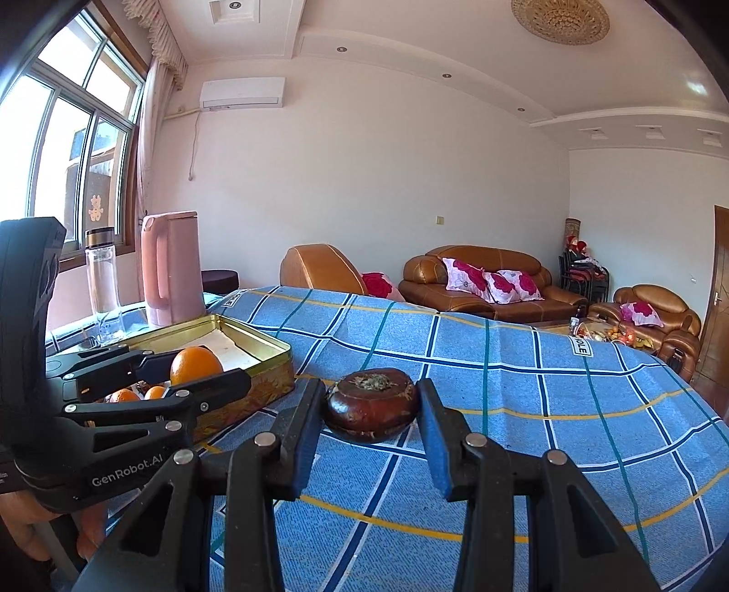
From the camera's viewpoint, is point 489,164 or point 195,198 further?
point 489,164

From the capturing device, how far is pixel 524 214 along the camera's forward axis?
3.111 m

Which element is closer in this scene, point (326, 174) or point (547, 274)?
point (326, 174)

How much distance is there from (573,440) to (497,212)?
3.382m

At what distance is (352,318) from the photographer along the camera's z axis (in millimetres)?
436

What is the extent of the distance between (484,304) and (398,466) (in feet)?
7.062

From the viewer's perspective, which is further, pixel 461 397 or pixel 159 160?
pixel 159 160

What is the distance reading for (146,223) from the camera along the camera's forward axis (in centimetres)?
33.9

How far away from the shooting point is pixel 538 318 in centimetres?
229.6

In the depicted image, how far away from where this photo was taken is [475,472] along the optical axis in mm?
62

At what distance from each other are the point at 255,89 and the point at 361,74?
108.2 cm

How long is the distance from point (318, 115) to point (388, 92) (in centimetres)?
79.6

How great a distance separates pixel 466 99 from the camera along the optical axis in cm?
244.7

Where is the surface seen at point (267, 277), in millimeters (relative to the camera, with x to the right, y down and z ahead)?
(-930, -339, 2470)

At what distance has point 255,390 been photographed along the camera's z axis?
263mm

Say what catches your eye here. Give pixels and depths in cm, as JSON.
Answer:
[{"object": "dark brown fruit", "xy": [372, 410], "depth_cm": 9.7}, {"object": "blue checked counter", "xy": [547, 364], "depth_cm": 31.4}]

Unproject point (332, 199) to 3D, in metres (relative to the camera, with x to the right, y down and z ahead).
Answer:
(-0.326, -1.061, 2.433)

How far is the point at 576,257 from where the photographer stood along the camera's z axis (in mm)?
2948
